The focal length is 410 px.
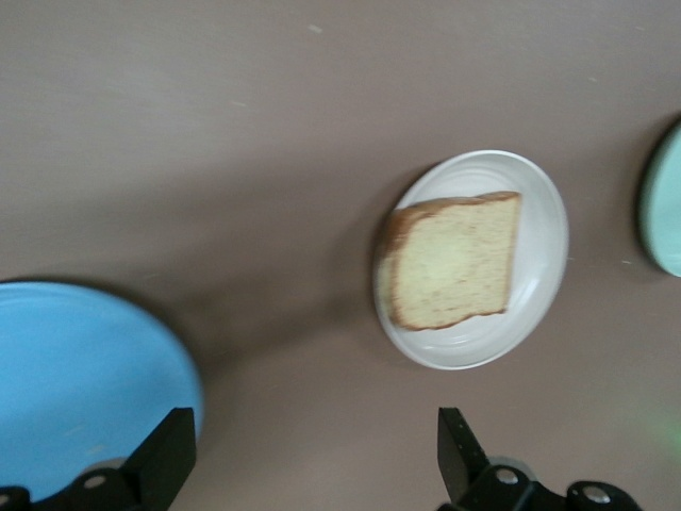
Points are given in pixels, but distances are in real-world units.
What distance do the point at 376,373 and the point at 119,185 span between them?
0.263 m

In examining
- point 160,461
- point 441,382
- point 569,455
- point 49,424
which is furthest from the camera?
point 569,455

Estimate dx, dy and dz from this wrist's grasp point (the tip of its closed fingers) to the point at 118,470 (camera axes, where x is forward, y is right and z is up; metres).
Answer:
(-0.052, -0.052, 0.004)

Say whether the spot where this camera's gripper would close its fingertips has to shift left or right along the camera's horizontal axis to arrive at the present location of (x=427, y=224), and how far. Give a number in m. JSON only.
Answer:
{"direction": "right", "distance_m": 0.076}

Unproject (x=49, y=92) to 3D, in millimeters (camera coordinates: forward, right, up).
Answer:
(249, -180, 102)

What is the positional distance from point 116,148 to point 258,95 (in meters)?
0.101

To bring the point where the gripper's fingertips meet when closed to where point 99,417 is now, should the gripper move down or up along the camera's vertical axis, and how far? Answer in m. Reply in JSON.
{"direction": "down", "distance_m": 0.054}

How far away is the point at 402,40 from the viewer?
0.319m

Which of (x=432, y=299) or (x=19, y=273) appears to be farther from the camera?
(x=432, y=299)

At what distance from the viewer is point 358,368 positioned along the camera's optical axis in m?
0.378

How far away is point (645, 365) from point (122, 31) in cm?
66.4

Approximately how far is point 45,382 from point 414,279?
0.907ft

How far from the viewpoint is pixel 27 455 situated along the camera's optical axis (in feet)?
0.948

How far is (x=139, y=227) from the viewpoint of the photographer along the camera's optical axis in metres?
0.285

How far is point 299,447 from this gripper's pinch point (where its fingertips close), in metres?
0.241

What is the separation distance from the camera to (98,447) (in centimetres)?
30.5

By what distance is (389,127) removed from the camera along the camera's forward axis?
332mm

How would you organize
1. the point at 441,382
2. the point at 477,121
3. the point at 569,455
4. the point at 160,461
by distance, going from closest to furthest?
the point at 160,461, the point at 477,121, the point at 441,382, the point at 569,455

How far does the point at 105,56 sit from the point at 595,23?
407mm

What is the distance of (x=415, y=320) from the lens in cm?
34.4

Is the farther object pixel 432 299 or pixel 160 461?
pixel 432 299

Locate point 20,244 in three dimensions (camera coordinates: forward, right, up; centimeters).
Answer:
(26.3, -20.8, 1.0)

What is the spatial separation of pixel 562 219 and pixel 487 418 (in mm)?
228

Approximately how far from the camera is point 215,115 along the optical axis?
28.5 cm

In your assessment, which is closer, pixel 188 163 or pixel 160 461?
pixel 160 461

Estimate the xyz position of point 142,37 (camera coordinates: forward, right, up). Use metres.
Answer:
(0.259, -0.128, 0.141)

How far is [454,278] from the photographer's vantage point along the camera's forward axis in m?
0.359
